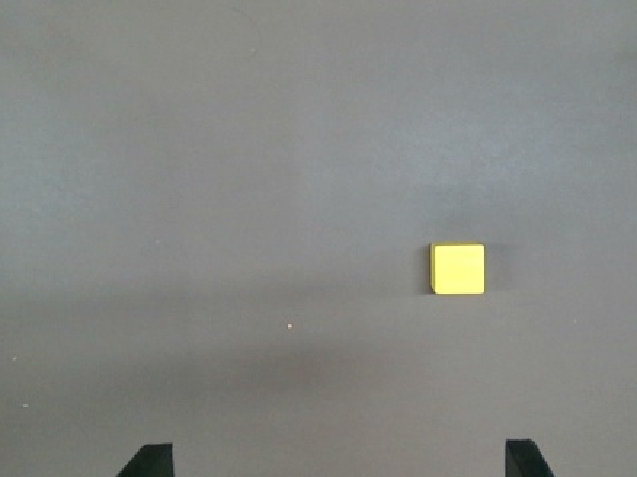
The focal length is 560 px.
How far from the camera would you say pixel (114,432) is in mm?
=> 655 mm.
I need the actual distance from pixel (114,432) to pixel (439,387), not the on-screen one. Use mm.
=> 370 mm.
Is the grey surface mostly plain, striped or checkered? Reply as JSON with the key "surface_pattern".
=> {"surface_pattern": "plain"}
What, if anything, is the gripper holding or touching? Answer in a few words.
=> Nothing, it's empty.
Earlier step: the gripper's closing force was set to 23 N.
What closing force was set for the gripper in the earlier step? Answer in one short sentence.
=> The closing force was set to 23 N.
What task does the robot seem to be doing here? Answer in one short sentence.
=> It seems to be getting ready to pick up a yellow block.
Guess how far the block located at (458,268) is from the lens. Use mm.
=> 549 mm.
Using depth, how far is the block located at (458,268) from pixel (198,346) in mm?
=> 299 mm.
